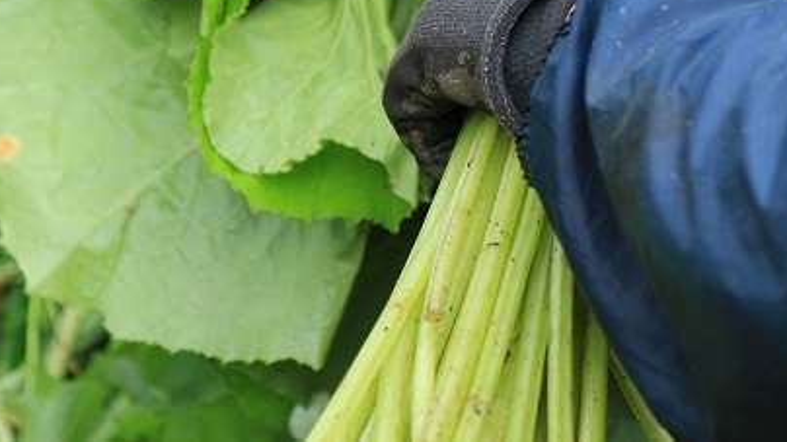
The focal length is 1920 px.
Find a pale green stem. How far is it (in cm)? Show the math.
Position in the image: (462, 226)
Edges: (437, 320), (491, 117)
Apparent span = sqrt((491 - 437)**2 + (320 - 117)**2) = 210 px
Physical span ~ 7.7 cm
Distance from the camera = focal length * physical span / apparent span = 1920 * 7.7 / 210 = 70.4 cm
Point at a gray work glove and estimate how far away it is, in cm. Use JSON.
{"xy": [501, 12], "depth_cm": 67.9}
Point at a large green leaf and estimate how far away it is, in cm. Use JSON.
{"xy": [137, 168], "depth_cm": 84.2}
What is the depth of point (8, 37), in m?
0.873
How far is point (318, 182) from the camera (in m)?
0.773
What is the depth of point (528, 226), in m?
0.708
